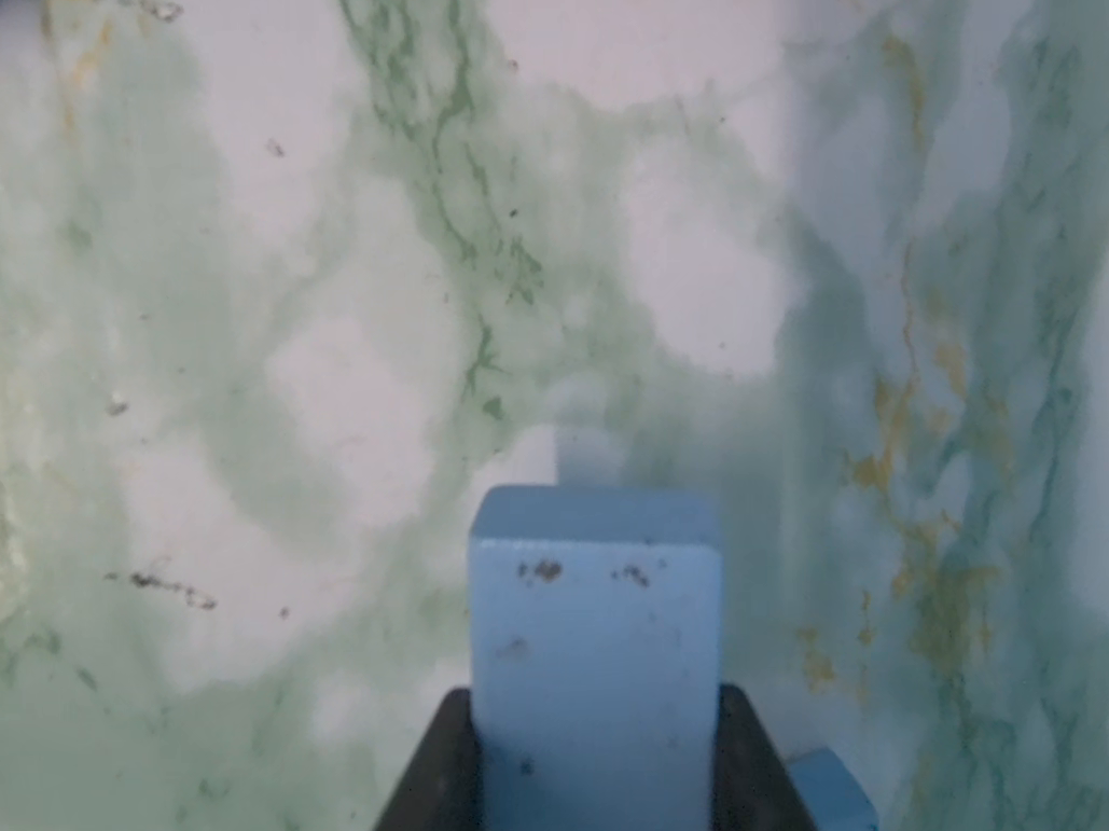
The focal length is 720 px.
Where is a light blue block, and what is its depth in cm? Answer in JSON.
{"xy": [594, 568], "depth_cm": 7.6}
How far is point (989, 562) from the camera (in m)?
0.141
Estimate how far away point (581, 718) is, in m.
0.078
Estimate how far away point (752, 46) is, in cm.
11.4
